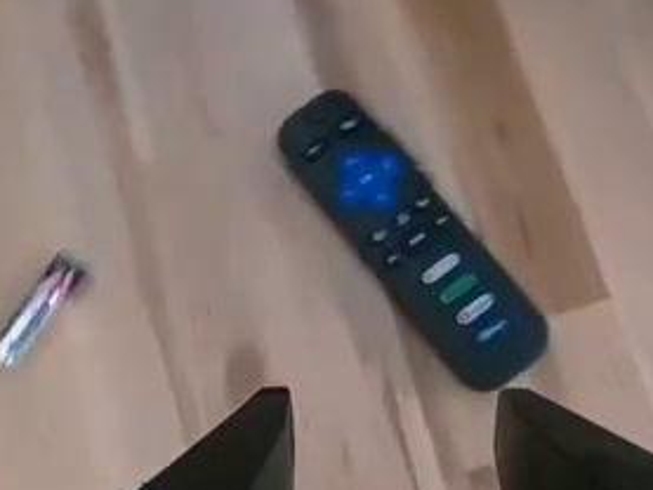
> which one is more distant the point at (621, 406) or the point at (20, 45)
point at (20, 45)
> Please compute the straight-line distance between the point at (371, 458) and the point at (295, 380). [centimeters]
4.4
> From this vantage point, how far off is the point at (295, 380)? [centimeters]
31.3
